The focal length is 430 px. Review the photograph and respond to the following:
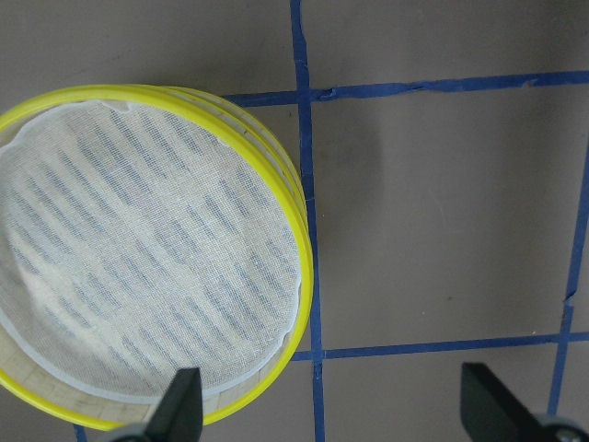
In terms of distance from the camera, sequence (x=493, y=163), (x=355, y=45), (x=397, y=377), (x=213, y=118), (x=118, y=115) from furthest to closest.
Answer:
(x=397, y=377), (x=493, y=163), (x=355, y=45), (x=118, y=115), (x=213, y=118)

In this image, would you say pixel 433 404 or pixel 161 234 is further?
pixel 433 404

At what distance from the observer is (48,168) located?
0.882ft

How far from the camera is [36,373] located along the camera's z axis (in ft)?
0.922

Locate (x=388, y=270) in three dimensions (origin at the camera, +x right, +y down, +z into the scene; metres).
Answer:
(0.080, 0.047, 0.383)

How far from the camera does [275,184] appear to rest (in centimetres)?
22.8

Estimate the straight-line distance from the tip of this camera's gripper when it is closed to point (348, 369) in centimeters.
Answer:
27.2

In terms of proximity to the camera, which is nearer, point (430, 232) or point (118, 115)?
point (118, 115)

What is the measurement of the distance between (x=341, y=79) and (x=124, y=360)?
26.5 cm

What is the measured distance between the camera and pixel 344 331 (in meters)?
0.402

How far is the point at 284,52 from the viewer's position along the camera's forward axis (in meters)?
0.325

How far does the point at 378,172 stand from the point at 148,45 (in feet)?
0.674

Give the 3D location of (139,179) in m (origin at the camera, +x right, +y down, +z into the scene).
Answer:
(-0.103, -0.025, 0.273)

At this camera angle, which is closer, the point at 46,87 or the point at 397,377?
the point at 46,87

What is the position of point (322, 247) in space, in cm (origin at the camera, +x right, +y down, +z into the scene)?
(2.0, 2.6, 37.5)

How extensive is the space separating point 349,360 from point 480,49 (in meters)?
0.296

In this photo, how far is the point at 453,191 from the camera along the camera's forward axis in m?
0.361

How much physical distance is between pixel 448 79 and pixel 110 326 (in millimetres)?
314

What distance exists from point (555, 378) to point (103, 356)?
41.8 centimetres

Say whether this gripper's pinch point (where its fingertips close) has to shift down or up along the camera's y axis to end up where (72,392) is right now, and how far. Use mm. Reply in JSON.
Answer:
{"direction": "down", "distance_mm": 58}

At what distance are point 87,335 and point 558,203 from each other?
0.391 meters

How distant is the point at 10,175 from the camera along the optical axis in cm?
26.7

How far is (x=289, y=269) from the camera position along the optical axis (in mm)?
273

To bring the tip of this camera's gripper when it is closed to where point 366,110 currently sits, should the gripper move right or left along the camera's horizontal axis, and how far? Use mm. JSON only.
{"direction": "right", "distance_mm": 42}

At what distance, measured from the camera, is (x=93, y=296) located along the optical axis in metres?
0.296

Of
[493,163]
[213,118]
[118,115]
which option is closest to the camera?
[213,118]

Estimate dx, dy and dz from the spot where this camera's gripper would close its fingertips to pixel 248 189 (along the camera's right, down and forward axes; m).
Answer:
(-0.044, -0.078, 0.110)
